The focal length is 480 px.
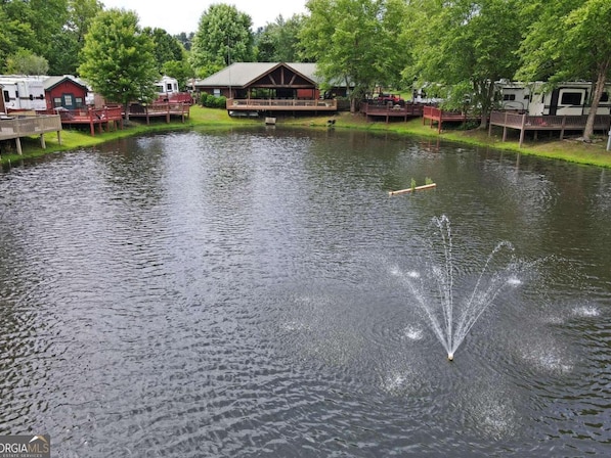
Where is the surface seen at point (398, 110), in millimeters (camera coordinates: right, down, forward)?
(11453, -14535, 58697)

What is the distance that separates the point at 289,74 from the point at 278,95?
4810mm

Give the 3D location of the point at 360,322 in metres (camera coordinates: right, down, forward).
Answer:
(1.53, 2.60, 13.24)

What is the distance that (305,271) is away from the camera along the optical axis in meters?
16.5

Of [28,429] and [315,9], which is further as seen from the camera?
[315,9]

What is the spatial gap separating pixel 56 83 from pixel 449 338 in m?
52.1

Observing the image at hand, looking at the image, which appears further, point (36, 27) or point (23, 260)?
point (36, 27)

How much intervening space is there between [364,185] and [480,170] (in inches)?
389

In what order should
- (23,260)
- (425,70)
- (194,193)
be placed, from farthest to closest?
(425,70), (194,193), (23,260)

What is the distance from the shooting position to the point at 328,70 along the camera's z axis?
196 ft

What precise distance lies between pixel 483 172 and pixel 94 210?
968 inches

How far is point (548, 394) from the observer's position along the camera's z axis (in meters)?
10.4

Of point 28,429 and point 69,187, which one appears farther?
point 69,187

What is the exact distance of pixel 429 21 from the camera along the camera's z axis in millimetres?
47940

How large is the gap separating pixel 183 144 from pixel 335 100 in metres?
26.7

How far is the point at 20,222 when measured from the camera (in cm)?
2119

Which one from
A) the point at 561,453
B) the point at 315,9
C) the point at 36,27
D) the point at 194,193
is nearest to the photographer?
the point at 561,453

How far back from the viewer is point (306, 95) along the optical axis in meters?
68.4

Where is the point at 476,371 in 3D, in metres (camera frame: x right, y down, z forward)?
(4.02, 3.36, 11.21)

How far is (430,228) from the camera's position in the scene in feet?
69.2

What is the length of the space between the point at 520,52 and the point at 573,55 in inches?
253

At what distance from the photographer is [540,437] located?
9.30 metres

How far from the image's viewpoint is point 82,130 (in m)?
47.5
